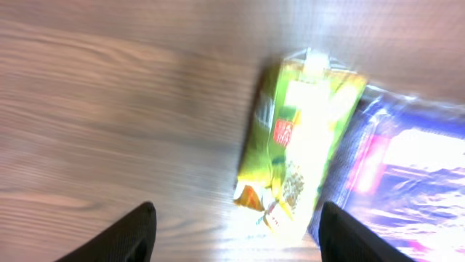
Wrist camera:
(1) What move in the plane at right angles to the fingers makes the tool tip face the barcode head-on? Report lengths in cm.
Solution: 2.3cm to the right, then 1.8cm up.
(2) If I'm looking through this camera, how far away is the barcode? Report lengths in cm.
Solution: 16.0cm.
